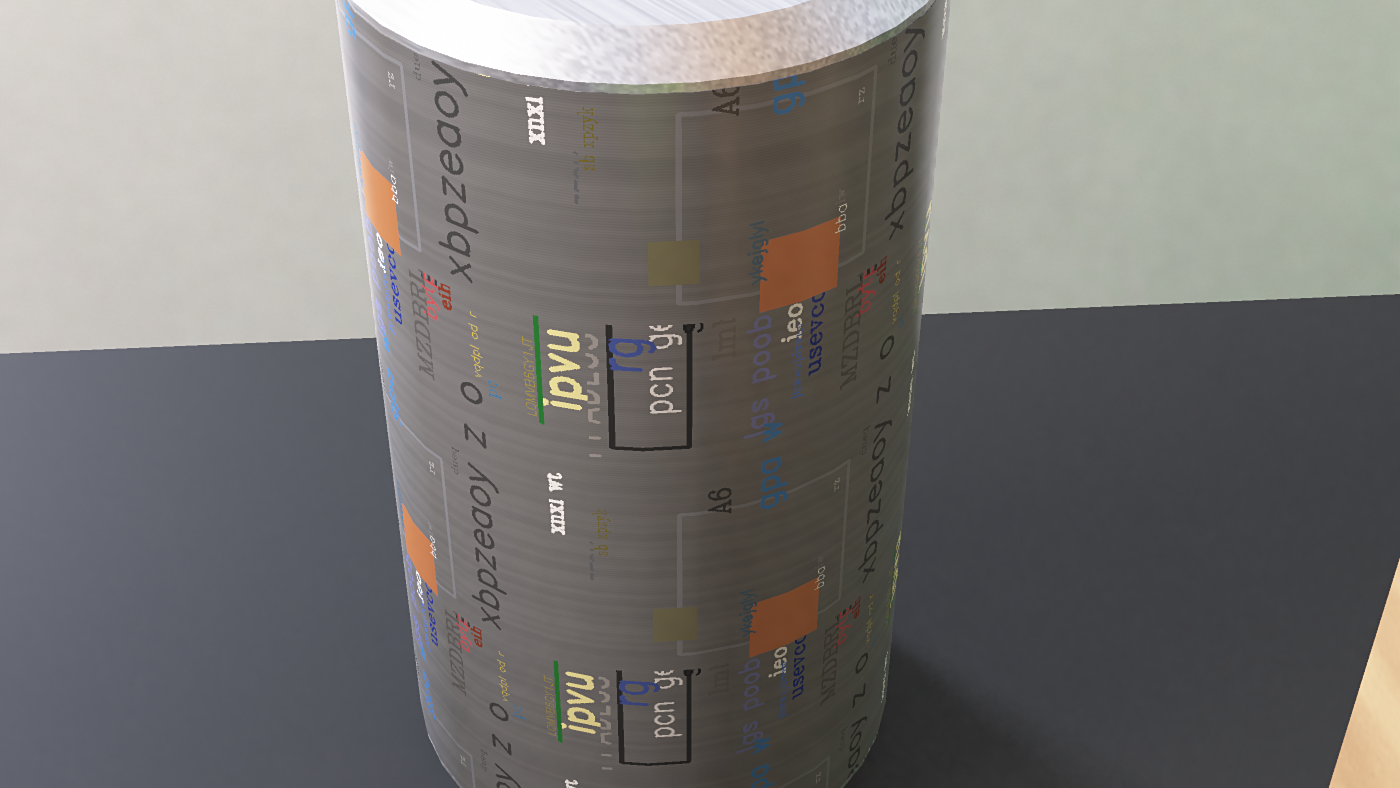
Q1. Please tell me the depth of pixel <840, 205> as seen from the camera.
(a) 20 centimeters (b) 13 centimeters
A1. a

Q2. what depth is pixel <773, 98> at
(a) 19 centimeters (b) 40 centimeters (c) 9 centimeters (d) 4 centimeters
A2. a

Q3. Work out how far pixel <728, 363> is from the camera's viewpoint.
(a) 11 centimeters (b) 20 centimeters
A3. b

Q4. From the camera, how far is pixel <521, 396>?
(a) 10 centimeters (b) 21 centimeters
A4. b

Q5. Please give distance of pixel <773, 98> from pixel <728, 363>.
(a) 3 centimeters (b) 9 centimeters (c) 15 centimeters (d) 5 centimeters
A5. a

